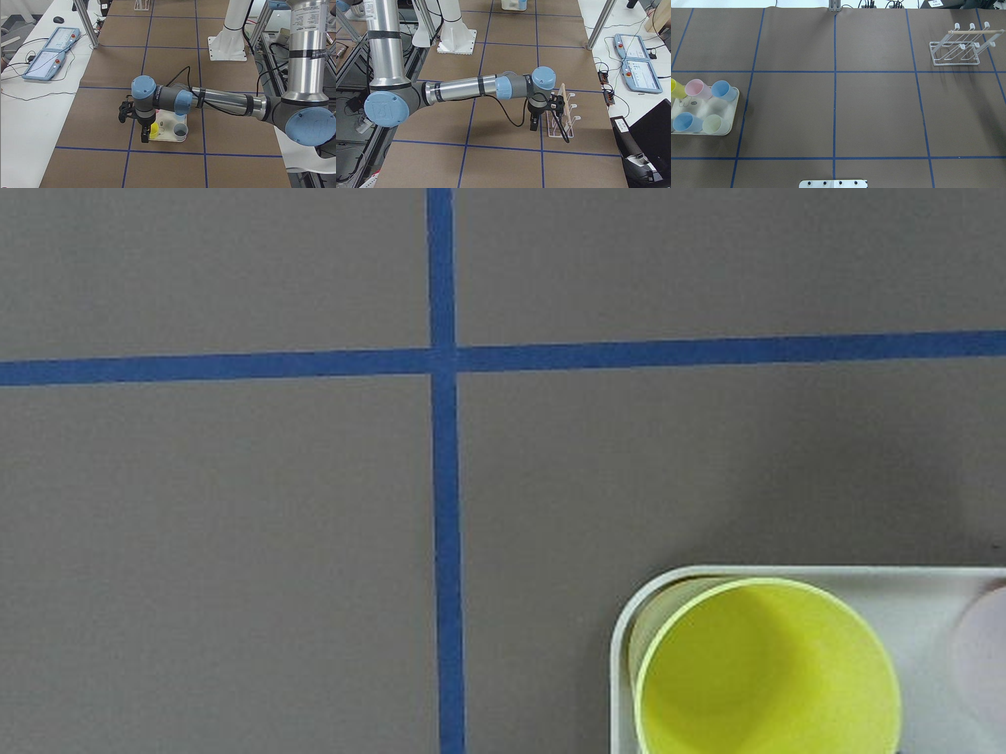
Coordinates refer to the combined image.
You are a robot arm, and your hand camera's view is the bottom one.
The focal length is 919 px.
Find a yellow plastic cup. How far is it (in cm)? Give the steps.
Location: (772, 708)
Opposite edges: (637, 709), (900, 709)
Span in the image = 900 - 637 = 263 px
Real span: about 9.3 cm
Depth = focal length * real span / span in the image = 919 * 9.3 / 263 = 32.5 cm
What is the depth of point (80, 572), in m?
0.37
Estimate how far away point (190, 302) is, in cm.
36.7
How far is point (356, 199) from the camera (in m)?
0.36
